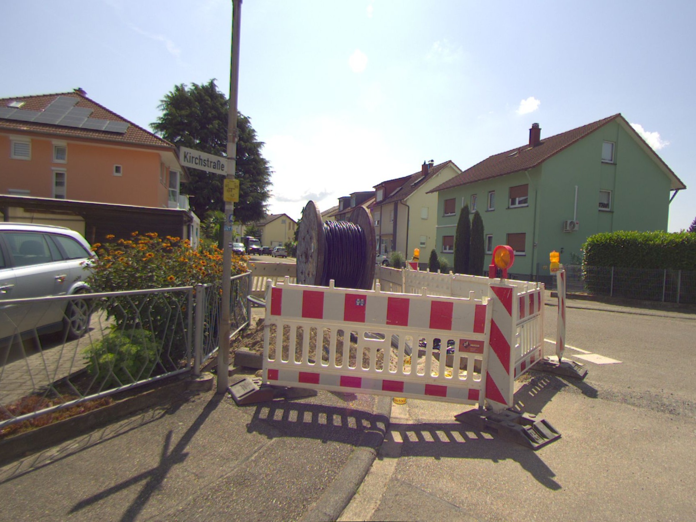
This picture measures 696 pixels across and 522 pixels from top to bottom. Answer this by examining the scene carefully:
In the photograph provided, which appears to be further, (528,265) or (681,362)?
(528,265)

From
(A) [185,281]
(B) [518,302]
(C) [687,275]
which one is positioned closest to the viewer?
(A) [185,281]

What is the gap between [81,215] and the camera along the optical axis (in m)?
12.5

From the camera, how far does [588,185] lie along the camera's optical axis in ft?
79.4

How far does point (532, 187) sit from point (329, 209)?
5235 centimetres

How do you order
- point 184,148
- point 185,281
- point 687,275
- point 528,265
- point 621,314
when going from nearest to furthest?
1. point 184,148
2. point 185,281
3. point 621,314
4. point 687,275
5. point 528,265

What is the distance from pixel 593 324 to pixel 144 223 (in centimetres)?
1207

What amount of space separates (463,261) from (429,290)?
1292 cm

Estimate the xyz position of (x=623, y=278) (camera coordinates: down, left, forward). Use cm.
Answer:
(60, -995, 1492)

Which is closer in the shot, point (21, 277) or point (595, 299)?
point (21, 277)

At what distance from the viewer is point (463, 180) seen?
1141 inches

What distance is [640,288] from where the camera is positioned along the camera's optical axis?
14560mm

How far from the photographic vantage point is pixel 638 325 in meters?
8.54

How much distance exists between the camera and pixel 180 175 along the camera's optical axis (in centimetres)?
3654

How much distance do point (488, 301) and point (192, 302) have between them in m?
2.80

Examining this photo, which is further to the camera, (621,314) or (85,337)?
(621,314)

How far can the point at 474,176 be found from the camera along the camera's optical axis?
27.6 m

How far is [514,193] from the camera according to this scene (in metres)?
25.1

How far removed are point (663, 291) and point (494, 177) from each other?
1417 centimetres

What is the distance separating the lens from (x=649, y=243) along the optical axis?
14374 mm

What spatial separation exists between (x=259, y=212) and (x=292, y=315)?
46431mm

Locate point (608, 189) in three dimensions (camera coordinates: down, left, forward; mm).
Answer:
(-4126, -15605, 24852)

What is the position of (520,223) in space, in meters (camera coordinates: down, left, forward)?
(-2.10, -10.04, 24.46)
